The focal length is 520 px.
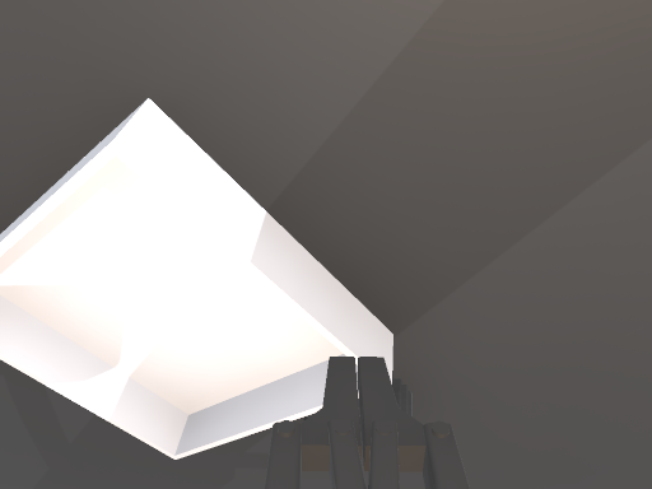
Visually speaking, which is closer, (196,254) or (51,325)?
(196,254)

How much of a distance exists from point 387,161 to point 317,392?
0.10m

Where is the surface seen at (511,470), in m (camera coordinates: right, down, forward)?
(0.098, 0.119, 0.271)

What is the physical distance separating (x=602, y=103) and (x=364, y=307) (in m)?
0.11

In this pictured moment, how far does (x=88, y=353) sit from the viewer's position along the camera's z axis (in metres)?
0.24

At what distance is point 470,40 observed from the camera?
0.427 feet

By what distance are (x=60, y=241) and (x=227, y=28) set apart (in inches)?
4.24

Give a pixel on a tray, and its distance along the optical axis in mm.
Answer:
(172,297), 206 mm

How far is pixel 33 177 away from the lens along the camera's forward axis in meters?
0.18

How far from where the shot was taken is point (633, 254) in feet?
0.55

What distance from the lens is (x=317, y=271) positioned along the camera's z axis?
0.18m

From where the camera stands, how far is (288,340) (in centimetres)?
21.6

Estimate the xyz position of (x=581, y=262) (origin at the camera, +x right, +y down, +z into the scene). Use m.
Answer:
(0.086, 0.006, 0.174)

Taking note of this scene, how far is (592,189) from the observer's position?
6.07 inches

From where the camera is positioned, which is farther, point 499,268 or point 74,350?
point 74,350

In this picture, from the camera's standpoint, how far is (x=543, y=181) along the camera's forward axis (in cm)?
15.5

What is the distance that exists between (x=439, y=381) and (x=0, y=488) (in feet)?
1.13

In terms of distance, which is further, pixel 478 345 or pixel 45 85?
pixel 478 345
